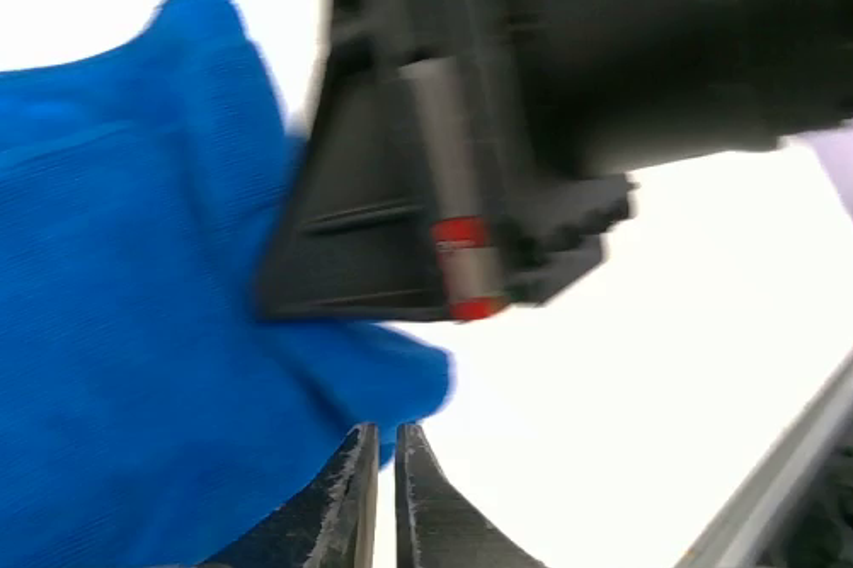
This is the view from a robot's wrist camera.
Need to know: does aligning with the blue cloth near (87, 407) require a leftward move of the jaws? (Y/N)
Y
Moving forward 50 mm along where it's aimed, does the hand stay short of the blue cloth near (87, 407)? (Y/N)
N
